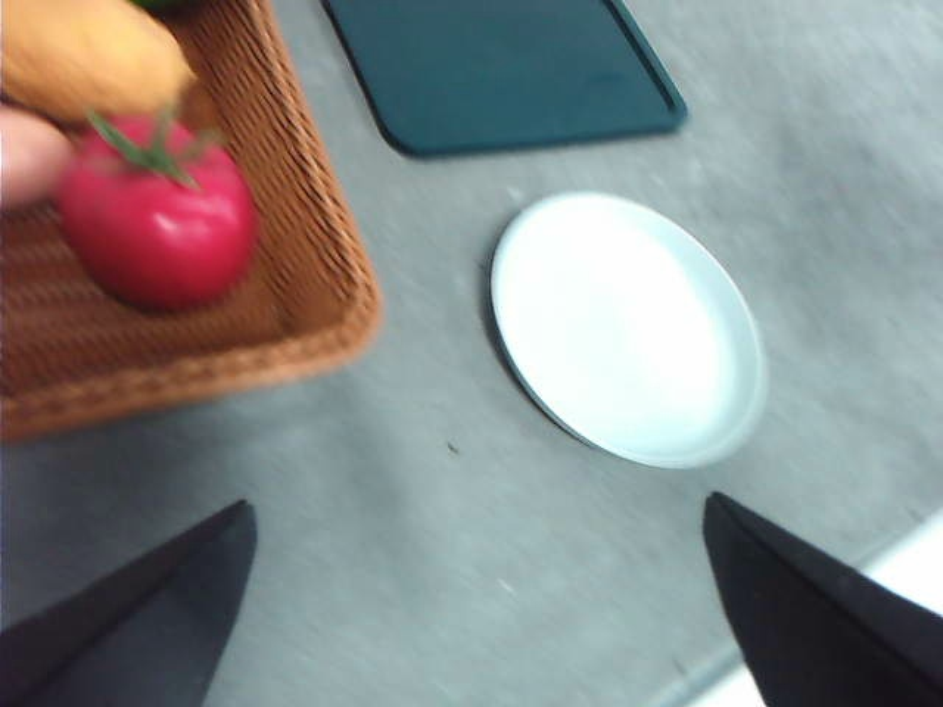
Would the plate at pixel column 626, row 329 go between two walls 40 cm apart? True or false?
True
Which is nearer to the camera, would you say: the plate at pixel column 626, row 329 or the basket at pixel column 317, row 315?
Between the plate at pixel column 626, row 329 and the basket at pixel column 317, row 315, the lens is nearest to the basket.
